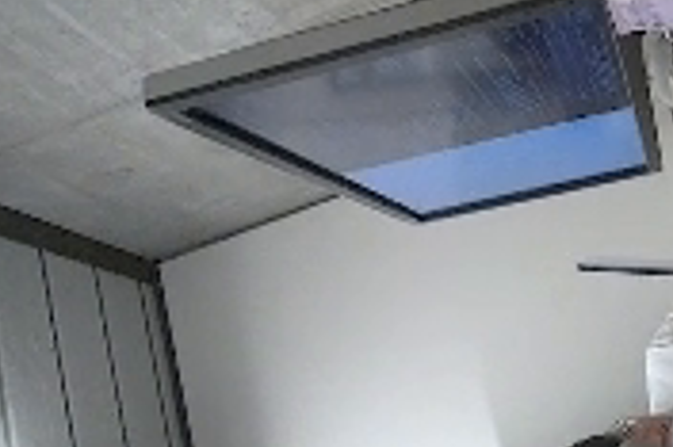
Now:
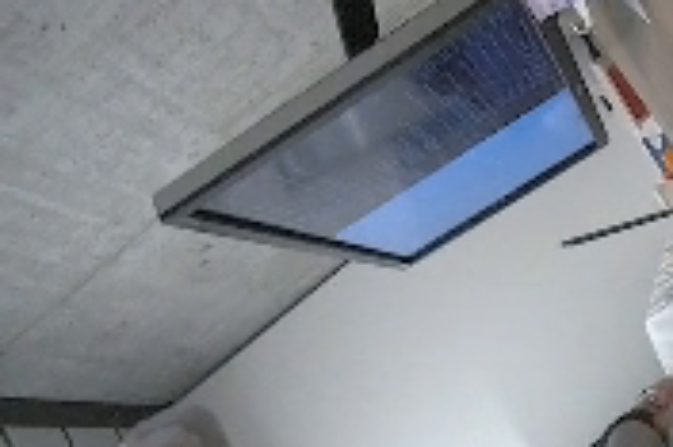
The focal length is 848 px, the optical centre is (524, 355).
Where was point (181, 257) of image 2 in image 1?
hidden
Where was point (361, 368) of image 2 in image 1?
[354, 294]
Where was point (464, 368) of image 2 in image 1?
[455, 330]
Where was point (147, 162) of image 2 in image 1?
[190, 17]
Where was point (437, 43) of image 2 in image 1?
[514, 16]
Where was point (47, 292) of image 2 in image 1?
[57, 112]
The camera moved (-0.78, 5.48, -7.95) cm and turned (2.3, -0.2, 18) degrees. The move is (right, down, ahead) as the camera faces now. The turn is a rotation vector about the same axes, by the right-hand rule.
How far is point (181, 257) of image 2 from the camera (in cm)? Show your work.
In image 1: hidden, so can't triangulate
Depth by eye ≈ 206.4 cm
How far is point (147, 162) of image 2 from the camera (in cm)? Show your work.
In image 1: (190, 17)
Lens distortion: small, but non-square pixels can throw off triangulation
Depth by eye ≈ 171.2 cm
